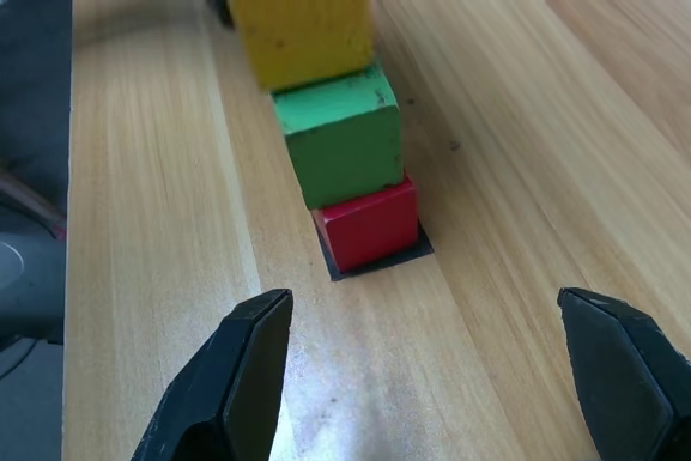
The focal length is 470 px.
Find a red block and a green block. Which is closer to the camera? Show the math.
Red block: at (370, 228), depth ≈ 19.4 cm
Green block: at (341, 140), depth ≈ 15.9 cm
Compare the depths: 15.9 < 19.4
Closer to the camera: green block
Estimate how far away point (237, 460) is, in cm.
8.4
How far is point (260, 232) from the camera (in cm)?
22.7
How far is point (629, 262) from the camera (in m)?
0.206
